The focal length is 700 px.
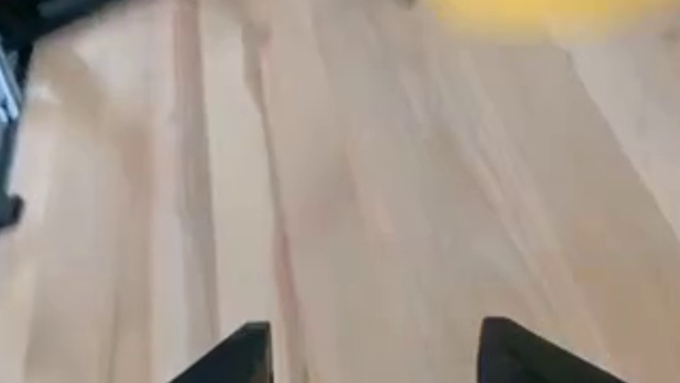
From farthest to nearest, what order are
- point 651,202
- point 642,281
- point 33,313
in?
1. point 33,313
2. point 651,202
3. point 642,281

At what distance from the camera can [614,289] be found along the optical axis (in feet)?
1.05

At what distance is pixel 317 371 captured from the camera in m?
0.35

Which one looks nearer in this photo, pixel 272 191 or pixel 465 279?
pixel 465 279

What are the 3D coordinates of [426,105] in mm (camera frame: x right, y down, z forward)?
(52, -52, 433)

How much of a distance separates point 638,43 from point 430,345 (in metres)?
0.21

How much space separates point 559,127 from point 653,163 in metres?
0.05

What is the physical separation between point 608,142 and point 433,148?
95 mm

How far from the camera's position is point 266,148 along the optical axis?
0.46 meters

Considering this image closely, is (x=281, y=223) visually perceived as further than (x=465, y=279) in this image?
Yes

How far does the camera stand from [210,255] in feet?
1.39

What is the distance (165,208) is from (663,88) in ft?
1.01

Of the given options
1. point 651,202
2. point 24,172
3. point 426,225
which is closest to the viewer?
point 651,202

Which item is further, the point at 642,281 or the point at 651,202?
the point at 651,202

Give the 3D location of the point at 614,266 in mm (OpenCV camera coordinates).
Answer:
(127, 35, 326)

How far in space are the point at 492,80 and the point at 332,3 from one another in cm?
16.5

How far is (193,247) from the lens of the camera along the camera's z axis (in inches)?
17.00

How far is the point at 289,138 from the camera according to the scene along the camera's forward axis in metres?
0.46

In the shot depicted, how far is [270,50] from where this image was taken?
52.8 cm

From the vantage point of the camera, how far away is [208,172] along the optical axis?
471mm

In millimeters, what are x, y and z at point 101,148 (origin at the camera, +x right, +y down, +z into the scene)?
(-186, -33, 532)

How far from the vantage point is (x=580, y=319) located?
0.32 m

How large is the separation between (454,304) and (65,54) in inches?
18.80
